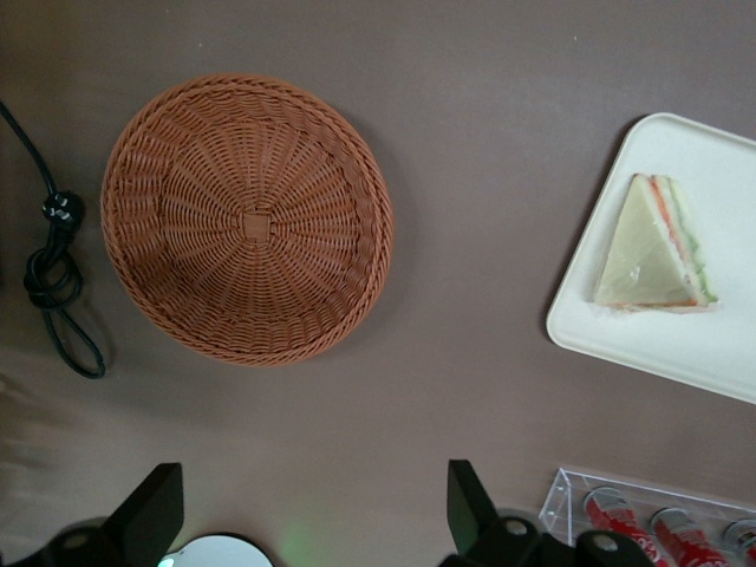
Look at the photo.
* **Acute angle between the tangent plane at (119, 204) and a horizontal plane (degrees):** 57
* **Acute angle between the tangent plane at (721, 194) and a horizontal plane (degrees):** 0
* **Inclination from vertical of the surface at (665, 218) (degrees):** 29
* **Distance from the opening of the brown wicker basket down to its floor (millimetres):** 44
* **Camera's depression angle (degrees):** 73
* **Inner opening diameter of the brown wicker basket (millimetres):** 273
